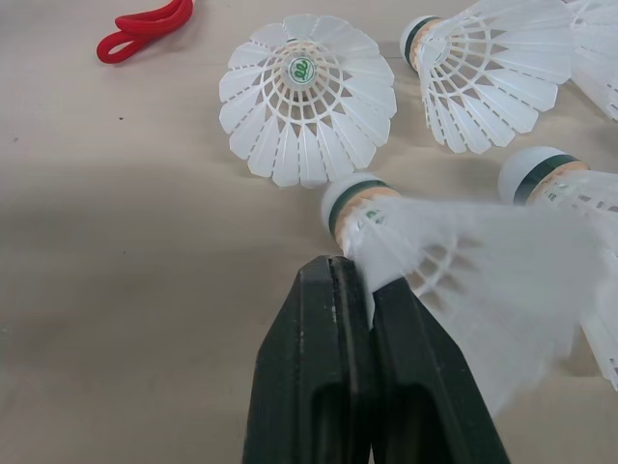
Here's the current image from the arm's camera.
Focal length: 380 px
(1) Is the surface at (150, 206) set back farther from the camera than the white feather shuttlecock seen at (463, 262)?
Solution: Yes.
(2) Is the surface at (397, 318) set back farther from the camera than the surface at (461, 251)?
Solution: No.
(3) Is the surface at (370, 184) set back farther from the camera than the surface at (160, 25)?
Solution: No.
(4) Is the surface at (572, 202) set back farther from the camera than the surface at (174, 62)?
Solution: No.
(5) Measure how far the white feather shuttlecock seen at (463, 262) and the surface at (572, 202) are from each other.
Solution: About 40 mm.
